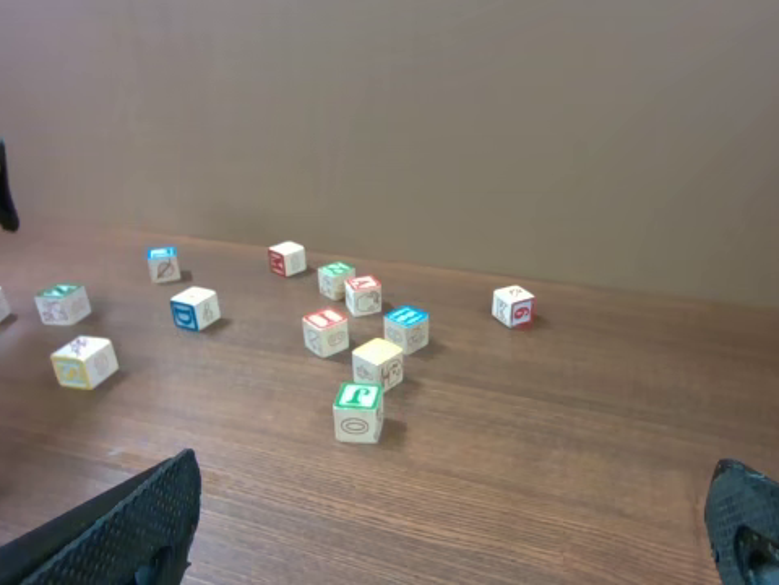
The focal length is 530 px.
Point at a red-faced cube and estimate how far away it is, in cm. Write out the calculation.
Pixel: (512, 299)
Edge pixels: (492, 306), (533, 306)
Size in pixels = 533 - 492 = 41 px
True size ≈ 4.0 cm
Depth = focal length · true size / size in pixels = 530 · 4.0 / 41 = 51.7 cm
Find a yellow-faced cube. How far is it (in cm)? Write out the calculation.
Pixel: (378, 356)
Edge pixels: (352, 364), (401, 364)
Size in pixels = 401 - 352 = 49 px
True size ≈ 3.8 cm
Depth = focal length · true size / size in pixels = 530 · 3.8 / 49 = 41.1 cm
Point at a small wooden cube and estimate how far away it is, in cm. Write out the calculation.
Pixel: (86, 364)
Edge pixels: (77, 339), (93, 387)
Size in pixels = √((93 - 77)² + (387 - 339)²) = 51 px
True size ≈ 4.1 cm
Depth = focal length · true size / size in pixels = 530 · 4.1 / 51 = 42.6 cm
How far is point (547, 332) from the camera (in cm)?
51.8
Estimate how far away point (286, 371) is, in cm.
44.2
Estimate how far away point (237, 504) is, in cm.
31.3
